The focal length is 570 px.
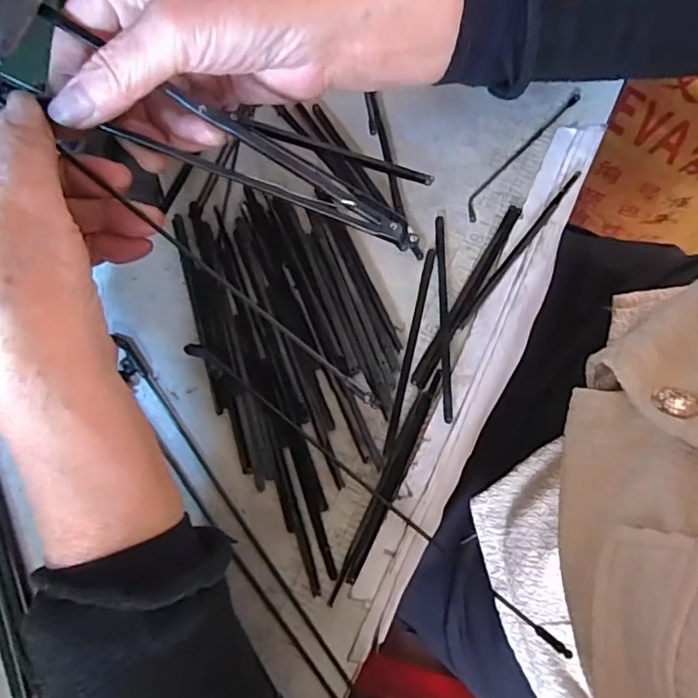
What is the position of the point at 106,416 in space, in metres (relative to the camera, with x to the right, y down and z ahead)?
(-0.075, 0.021, 0.178)

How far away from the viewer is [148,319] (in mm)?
277

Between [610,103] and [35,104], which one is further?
[610,103]

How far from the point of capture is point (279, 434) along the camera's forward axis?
26.0 centimetres

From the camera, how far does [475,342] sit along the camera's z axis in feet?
0.856

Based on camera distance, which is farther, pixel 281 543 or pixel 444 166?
pixel 444 166

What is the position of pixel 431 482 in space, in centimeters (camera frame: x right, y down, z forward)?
(3.5, 5.7, 24.5)

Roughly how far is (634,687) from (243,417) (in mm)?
180

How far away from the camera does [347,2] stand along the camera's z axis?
0.674ft

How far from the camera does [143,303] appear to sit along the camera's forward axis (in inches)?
10.99

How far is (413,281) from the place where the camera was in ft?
0.894

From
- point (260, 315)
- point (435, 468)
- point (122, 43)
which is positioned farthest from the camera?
point (260, 315)

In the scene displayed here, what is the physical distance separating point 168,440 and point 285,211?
0.403 ft

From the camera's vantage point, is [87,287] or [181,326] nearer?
[87,287]

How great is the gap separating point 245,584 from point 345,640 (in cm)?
4.8

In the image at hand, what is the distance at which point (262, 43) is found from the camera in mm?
206

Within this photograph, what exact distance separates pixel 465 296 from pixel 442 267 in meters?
0.018

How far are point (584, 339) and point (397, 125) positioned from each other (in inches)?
8.93

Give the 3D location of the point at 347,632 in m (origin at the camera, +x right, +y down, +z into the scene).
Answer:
(-0.001, 0.119, 0.242)

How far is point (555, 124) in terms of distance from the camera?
28.7 centimetres

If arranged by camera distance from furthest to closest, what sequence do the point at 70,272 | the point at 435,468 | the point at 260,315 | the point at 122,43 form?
the point at 260,315 > the point at 435,468 > the point at 122,43 > the point at 70,272

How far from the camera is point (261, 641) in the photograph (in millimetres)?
242
